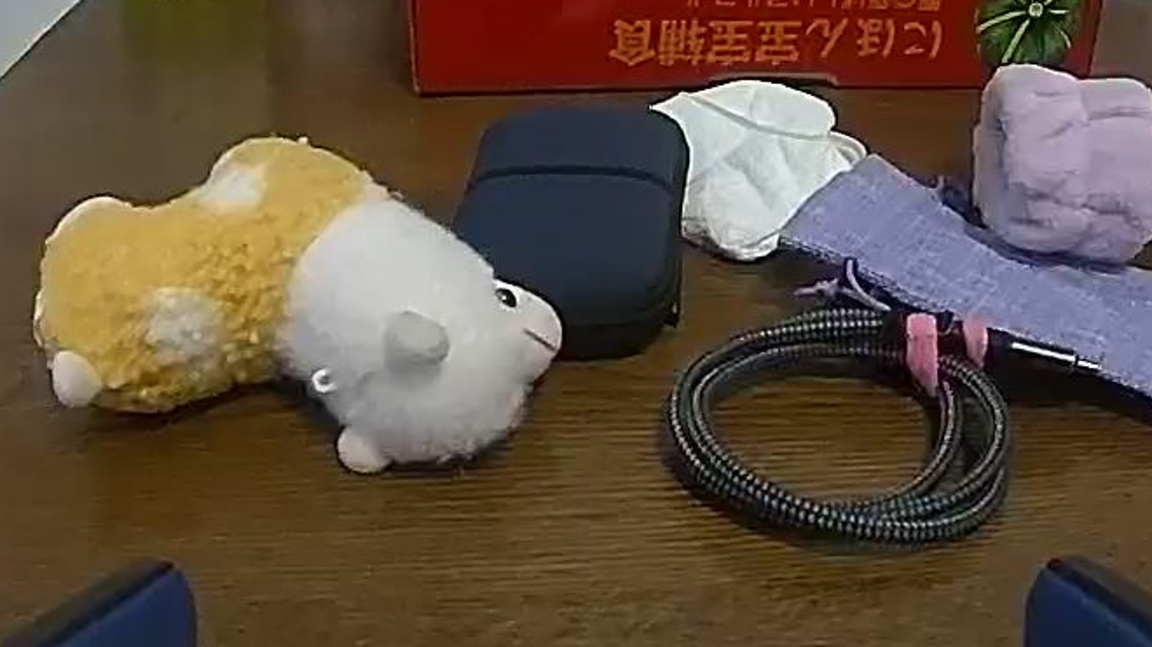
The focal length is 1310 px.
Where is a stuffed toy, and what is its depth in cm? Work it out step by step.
Location: (273, 271)
Endpoints: (47, 242), (553, 356)
Apparent span = sqrt((553 - 47)^2 + (356 - 242)^2) = 519 px
Real span ≈ 13.9 cm
Depth = focal length * real span / apparent span = 1310 * 13.9 / 519 = 35.1 cm
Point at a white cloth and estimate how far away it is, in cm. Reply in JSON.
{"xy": [758, 145], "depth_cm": 46.6}
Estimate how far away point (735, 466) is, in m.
0.305
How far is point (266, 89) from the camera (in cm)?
58.9
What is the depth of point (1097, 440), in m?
0.342
